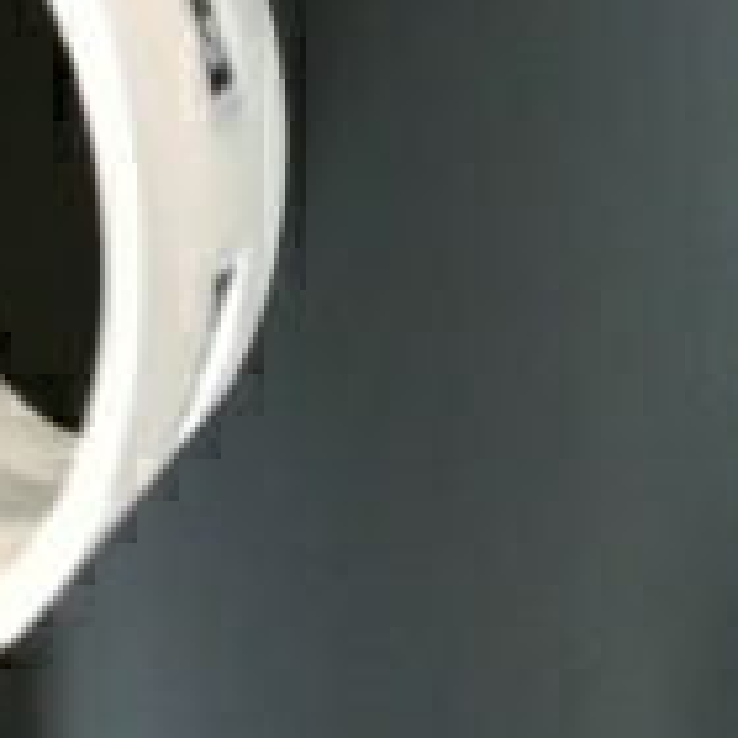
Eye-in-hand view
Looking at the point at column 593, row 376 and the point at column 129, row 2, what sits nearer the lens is the point at column 129, row 2.
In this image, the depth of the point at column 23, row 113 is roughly 7.5 in.
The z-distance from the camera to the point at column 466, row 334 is 8.0 in.
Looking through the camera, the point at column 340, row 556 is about 8.2 in away.
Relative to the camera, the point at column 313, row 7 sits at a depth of 7.6 in.
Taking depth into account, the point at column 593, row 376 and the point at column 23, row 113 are 5.5 in apart.
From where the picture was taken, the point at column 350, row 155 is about 7.7 in away.
